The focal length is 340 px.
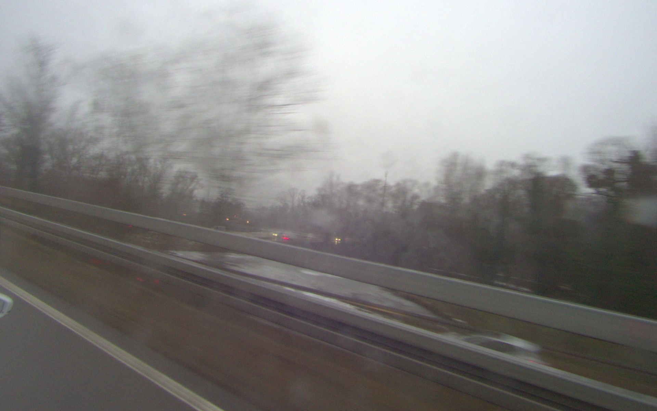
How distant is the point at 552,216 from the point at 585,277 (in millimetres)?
6912

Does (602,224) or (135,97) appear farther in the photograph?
(602,224)

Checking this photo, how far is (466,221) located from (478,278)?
30.4 feet

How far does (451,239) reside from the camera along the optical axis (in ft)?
192

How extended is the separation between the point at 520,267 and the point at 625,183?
15715mm

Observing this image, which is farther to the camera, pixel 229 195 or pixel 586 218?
pixel 586 218

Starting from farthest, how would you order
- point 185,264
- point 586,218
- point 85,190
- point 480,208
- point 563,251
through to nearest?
point 480,208 → point 586,218 → point 563,251 → point 85,190 → point 185,264

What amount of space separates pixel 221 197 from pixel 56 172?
11612 millimetres

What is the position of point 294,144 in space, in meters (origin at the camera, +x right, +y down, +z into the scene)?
(-1.16, -2.20, 11.01)

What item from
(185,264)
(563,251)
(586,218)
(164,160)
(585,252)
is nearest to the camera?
(185,264)

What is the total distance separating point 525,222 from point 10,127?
48.7 meters

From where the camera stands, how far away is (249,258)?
3774 mm

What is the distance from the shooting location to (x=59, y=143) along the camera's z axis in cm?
1668

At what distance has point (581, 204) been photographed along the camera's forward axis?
1432 inches

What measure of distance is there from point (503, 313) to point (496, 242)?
1631 cm

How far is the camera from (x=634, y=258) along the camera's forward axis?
34.8 metres

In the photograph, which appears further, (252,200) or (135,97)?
(135,97)

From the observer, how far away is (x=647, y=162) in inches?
1158

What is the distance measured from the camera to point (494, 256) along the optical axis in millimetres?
52669

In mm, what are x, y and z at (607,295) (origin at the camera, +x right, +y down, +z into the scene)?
(28710, 8007, 34898)

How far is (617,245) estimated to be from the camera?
117ft

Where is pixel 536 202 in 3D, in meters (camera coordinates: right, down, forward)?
(26.29, -1.50, 42.92)

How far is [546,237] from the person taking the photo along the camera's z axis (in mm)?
42051
